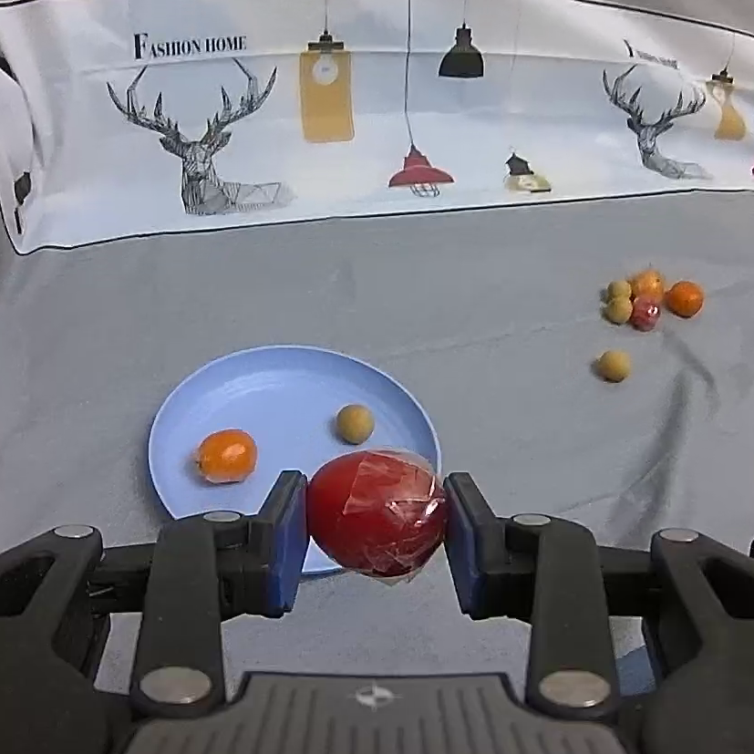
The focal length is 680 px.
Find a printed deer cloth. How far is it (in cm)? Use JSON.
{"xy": [285, 14], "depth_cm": 70.7}
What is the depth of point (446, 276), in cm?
66.5
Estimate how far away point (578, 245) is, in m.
0.735
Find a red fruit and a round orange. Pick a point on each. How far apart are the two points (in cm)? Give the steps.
Red fruit: pixel (377, 507), depth: about 13.0 cm
Round orange: pixel (685, 297), depth: about 65.4 cm
Difference across the image: about 32.3 cm
Depth difference = 65.4 - 13.0 = 52.4 cm
Straight-line distance = sqrt(difference across the image^2 + depth difference^2) = sqrt(32.3^2 + 52.4^2) = 61.6 cm
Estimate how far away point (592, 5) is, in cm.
79.0
